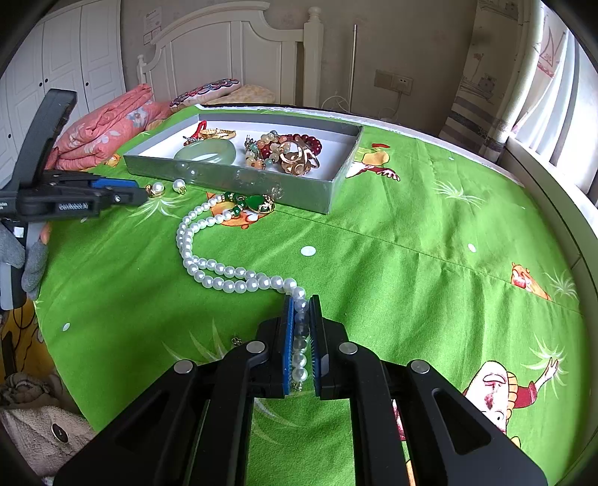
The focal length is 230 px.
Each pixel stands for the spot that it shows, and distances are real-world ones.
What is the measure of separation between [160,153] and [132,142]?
6.33 inches

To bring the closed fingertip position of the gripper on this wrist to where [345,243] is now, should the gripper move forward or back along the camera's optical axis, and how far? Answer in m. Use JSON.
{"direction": "forward", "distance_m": 0.037}

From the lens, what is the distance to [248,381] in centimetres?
6.0

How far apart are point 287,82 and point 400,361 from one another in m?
1.237

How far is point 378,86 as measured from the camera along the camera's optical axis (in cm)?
83.2

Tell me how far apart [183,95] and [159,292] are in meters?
1.119

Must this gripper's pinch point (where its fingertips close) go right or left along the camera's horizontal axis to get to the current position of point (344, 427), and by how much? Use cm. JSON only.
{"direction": "right", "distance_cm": 1.9}

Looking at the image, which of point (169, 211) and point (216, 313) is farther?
point (169, 211)

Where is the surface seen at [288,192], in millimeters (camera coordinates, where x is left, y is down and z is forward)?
(10, -44, 184)

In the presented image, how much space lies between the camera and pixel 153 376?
0.309 feet

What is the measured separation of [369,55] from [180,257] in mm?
1120

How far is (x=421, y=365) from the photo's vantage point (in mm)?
62

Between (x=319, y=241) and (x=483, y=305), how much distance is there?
13.6cm

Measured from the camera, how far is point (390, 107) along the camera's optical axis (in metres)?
0.877

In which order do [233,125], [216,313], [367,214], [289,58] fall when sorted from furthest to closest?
1. [289,58]
2. [233,125]
3. [367,214]
4. [216,313]

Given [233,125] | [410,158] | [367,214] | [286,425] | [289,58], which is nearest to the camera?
[286,425]

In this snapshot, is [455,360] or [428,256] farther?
[428,256]

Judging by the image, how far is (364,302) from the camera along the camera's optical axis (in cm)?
13.4

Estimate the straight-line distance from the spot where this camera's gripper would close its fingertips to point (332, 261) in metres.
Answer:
0.042

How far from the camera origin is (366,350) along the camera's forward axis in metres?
0.072

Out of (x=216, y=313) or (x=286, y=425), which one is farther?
(x=216, y=313)

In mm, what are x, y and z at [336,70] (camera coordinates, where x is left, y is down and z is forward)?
(-165, -834, 849)

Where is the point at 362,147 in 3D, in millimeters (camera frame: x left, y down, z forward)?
(-86, -140, 296)

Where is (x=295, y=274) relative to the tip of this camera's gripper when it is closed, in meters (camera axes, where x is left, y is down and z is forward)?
(0.005, -0.019, 0.019)

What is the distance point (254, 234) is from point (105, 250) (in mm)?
147

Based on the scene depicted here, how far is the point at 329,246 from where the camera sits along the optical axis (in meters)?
0.165

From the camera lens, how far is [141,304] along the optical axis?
0.409ft
